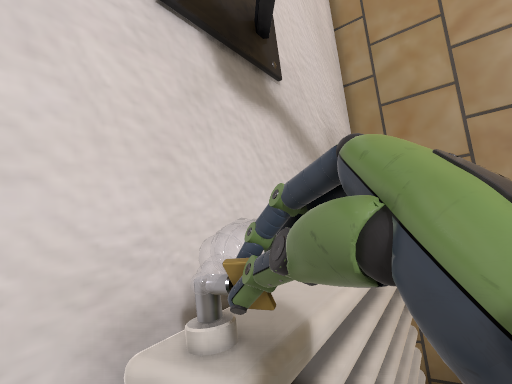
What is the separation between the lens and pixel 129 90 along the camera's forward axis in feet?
0.918

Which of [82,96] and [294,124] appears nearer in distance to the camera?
[82,96]

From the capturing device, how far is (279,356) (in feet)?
0.585

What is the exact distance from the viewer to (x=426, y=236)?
0.203 ft

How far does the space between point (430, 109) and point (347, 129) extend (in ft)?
0.801

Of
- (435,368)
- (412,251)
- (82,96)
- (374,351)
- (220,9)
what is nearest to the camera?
(412,251)

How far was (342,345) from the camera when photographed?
0.274 meters

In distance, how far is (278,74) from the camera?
1.795 ft

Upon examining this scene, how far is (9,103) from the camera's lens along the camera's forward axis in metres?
0.198

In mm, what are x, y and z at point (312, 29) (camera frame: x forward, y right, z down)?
(822, 162, -465)

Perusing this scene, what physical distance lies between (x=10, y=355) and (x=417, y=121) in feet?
3.334

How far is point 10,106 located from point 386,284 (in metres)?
0.252

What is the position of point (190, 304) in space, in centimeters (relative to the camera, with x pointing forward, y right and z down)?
(29.9, -6.8, 11.7)

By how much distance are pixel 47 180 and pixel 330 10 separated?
1.145m

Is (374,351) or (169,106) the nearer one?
(169,106)

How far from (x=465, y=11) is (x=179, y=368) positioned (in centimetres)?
111.3

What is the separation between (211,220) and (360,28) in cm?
96.9

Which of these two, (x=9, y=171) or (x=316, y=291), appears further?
(x=316, y=291)

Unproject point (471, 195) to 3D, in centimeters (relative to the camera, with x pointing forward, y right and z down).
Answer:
(6.2, 4.7, 0.1)

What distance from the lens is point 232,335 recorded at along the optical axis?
0.637ft

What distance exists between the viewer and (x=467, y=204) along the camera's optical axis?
0.061 metres

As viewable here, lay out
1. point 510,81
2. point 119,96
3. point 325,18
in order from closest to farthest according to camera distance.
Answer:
point 119,96 < point 510,81 < point 325,18

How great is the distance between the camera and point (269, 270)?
13.9cm
